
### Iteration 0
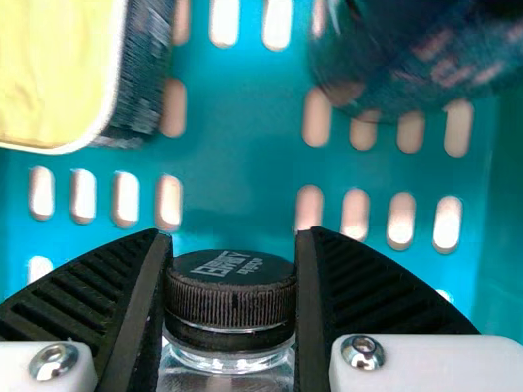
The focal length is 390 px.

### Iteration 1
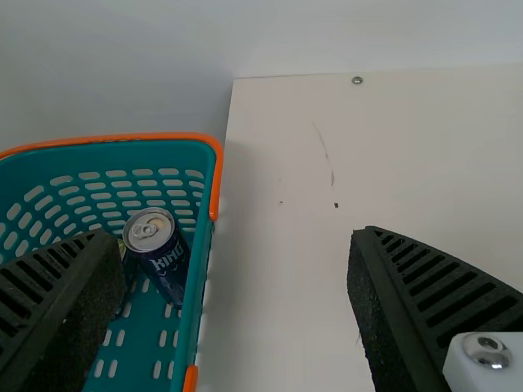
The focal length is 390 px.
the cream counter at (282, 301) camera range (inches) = 13.9
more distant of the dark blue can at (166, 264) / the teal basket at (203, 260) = dark blue can
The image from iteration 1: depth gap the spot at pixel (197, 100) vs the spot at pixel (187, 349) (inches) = 12.3
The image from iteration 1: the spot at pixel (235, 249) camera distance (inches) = 15.4
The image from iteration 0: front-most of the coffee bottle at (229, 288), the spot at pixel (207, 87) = coffee bottle at (229, 288)
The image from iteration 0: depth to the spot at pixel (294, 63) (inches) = 6.0
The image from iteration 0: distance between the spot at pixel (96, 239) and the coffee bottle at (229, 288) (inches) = 3.4
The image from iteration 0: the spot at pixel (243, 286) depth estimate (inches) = 4.0
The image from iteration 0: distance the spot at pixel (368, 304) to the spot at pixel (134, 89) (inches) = 3.5
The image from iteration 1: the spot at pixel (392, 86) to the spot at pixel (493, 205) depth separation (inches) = 4.8
